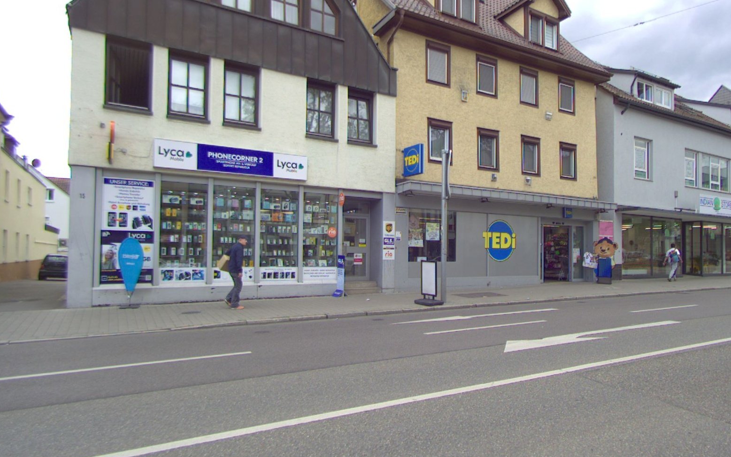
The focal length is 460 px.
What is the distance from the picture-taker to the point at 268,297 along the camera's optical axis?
13.0 metres

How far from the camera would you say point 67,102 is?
11236mm

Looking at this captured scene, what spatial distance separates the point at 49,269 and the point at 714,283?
116 feet

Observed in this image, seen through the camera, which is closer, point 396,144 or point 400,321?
point 400,321

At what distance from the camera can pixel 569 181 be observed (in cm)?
1925

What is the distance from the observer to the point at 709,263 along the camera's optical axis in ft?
86.1

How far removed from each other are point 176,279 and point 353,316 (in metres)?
5.03

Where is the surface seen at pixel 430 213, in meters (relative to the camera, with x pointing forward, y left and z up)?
(17.75, -2.55, 0.55)

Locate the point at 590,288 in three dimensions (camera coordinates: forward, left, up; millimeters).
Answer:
(15548, -7846, -2005)

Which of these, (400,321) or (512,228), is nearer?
(400,321)

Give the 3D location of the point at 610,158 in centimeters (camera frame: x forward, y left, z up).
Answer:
(2063, -1128, 313)

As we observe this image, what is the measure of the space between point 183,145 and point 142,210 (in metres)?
1.88

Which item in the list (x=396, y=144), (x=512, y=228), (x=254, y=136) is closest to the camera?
(x=254, y=136)

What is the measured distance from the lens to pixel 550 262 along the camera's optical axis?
21.0 m

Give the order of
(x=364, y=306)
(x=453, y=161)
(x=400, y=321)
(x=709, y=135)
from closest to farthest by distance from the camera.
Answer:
(x=400, y=321)
(x=364, y=306)
(x=453, y=161)
(x=709, y=135)

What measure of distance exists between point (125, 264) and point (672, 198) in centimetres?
2452

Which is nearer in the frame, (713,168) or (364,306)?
(364,306)

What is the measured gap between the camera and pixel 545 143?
1870cm

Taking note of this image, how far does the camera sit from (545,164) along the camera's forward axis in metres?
18.6

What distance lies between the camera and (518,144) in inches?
710

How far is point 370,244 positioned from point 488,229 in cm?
475

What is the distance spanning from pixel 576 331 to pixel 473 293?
21.6 ft

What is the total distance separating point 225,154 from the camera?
12.7m
